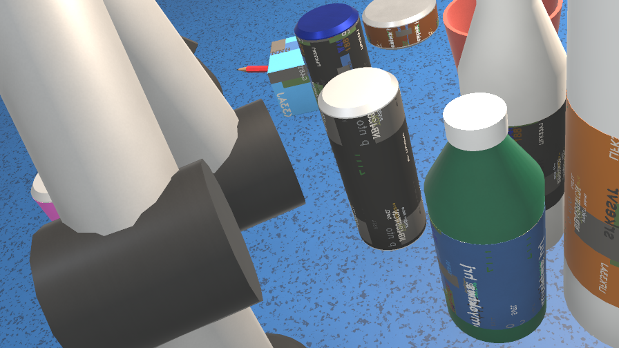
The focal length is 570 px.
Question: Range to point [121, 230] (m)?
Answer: around 0.227 m

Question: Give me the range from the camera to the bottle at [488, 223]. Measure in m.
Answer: around 0.285 m

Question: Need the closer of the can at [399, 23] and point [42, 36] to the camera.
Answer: point [42, 36]

